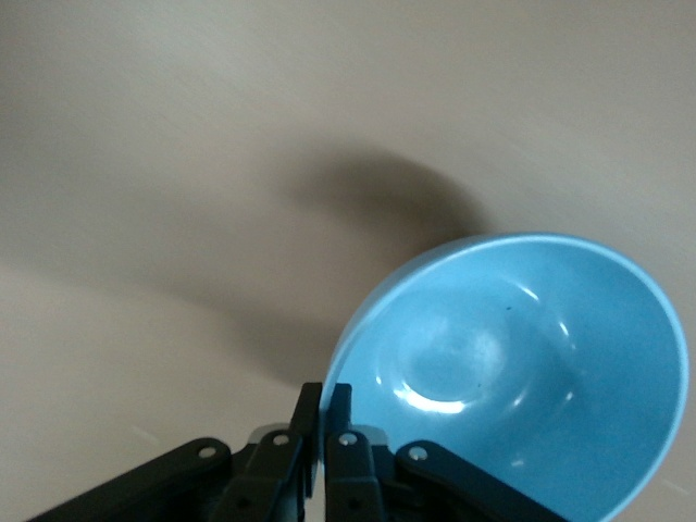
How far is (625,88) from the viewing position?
177 millimetres

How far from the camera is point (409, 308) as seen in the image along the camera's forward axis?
18.7 centimetres

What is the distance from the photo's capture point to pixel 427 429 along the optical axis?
0.199 meters

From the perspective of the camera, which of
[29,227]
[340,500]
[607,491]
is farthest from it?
[29,227]

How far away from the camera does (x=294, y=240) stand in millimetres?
193

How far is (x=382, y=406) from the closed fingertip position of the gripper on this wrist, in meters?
0.038

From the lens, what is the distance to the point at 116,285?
19.6cm

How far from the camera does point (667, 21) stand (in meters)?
0.169

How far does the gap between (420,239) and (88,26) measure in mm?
159

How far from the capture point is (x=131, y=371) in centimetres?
21.2

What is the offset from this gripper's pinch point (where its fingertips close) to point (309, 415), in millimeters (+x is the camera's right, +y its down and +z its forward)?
(-3, -14, -30)

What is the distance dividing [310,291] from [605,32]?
166mm

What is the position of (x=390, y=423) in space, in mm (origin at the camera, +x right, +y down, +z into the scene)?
(18, 73, 194)

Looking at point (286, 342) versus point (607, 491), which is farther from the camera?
point (286, 342)

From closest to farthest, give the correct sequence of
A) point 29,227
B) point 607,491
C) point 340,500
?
point 340,500 → point 607,491 → point 29,227

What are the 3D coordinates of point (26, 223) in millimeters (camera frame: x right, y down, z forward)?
(-143, -19, 184)

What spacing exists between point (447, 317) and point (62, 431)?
0.211 metres

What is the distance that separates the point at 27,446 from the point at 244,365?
12.9 cm

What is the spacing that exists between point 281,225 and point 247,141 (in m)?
0.038

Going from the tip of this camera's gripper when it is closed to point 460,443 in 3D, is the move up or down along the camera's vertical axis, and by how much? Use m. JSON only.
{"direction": "down", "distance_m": 0.021}

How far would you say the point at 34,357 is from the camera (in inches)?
8.16

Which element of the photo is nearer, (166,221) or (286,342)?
(166,221)

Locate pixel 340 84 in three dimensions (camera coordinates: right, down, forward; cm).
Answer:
(-0.4, -7.4, 17.2)

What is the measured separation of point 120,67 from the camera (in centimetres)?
16.6

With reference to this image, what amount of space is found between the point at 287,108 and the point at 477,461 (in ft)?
0.579

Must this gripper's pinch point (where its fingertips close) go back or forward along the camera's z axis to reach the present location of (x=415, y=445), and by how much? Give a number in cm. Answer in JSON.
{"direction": "back", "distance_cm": 5.2}

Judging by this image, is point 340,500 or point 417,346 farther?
point 417,346
